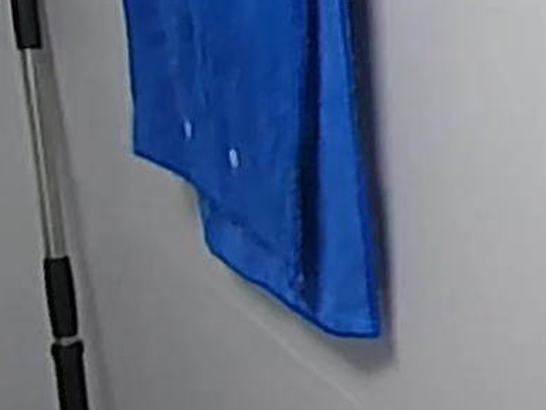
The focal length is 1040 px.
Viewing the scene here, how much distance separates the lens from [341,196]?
1.929 feet

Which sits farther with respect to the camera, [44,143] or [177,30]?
[44,143]

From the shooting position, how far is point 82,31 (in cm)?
108.0

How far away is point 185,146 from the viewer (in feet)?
2.37

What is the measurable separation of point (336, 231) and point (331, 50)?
109 mm

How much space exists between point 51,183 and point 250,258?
0.43m

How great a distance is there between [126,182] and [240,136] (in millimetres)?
490

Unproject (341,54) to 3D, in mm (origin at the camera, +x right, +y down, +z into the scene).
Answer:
(36, -79, 549)

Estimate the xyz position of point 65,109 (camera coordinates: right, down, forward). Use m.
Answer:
(-0.197, -0.093, 1.070)

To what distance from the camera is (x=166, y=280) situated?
115.1cm

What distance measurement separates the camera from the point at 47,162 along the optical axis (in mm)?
1070

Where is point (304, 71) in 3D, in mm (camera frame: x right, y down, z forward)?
(18, -71, 562)

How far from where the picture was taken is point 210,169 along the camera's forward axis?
2.262 feet

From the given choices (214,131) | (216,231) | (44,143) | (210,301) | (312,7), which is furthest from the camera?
(210,301)

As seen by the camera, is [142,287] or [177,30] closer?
[177,30]

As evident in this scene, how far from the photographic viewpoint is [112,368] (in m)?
1.18

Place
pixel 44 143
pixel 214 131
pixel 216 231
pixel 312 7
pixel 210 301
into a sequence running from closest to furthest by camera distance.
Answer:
pixel 312 7
pixel 214 131
pixel 216 231
pixel 44 143
pixel 210 301

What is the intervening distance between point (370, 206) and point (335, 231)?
2.9 centimetres

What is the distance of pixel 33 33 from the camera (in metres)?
1.07

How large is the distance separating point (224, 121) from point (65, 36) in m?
0.47

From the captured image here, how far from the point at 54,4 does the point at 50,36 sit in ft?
0.10

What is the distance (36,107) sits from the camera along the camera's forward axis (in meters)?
1.06

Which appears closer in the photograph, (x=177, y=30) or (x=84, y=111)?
(x=177, y=30)
